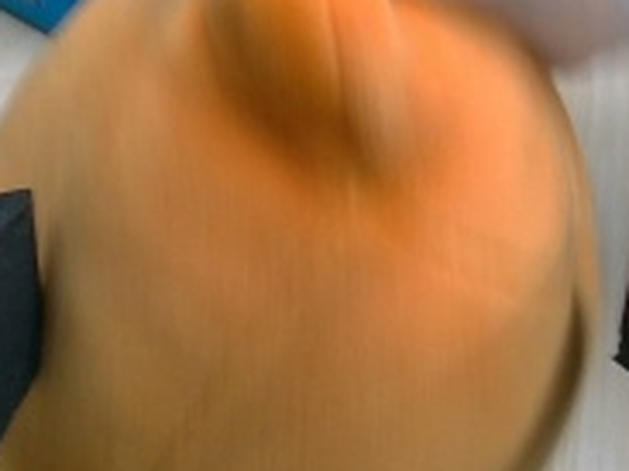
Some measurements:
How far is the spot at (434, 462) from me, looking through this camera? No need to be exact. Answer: 102 mm.
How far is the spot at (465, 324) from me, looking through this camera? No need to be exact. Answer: 100 mm.
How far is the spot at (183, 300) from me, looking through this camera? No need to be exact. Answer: 99 mm.
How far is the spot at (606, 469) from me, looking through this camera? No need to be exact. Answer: 210 mm.
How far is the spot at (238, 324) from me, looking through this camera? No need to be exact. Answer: 100 mm.
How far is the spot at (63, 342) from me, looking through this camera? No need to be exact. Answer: 91 mm.
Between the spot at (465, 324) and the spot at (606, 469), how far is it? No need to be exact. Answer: 135 mm.
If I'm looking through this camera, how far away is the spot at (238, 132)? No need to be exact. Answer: 99 mm.
